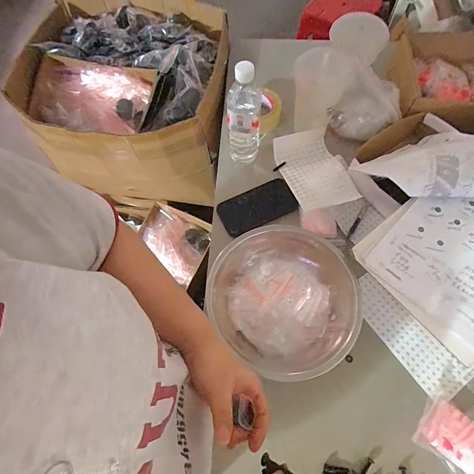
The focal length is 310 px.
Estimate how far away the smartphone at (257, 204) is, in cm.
65.6
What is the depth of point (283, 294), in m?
0.509
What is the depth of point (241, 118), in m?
0.584
